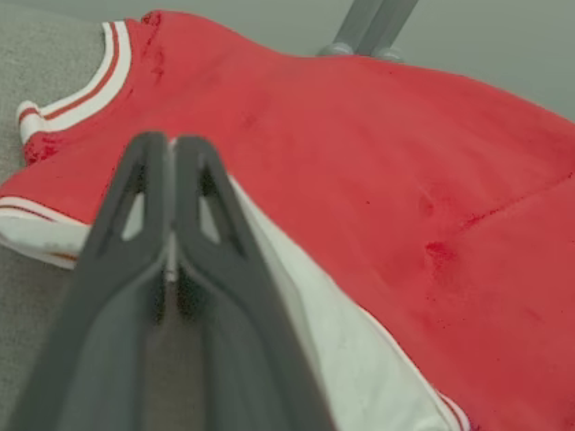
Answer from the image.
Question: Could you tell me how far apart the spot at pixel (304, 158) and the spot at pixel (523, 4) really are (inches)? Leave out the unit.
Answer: 19.1

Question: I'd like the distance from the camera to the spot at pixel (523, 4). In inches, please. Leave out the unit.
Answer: 26.7

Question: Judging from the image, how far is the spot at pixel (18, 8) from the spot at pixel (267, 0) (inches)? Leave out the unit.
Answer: 14.4

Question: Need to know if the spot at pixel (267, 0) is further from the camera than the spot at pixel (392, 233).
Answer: Yes.

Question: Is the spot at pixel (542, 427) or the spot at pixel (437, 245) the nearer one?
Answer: spot at pixel (542, 427)

